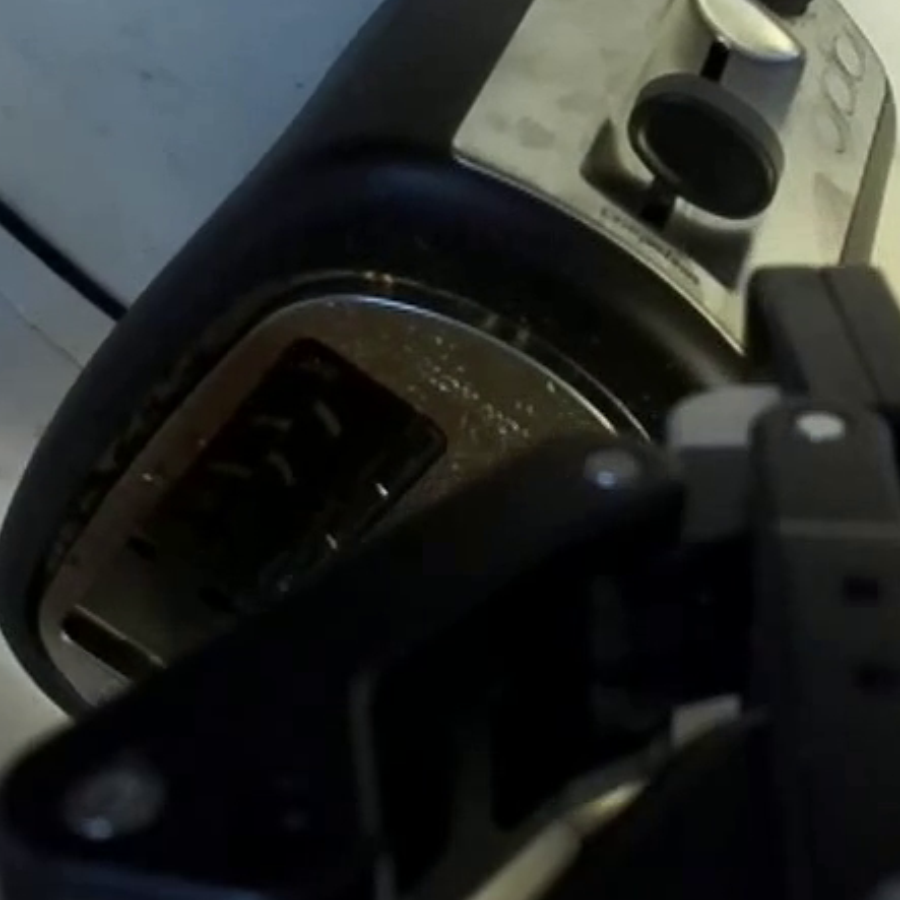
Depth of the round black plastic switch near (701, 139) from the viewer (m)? 0.314m
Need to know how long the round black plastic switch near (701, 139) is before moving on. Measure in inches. 1.4in
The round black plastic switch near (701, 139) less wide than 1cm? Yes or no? No
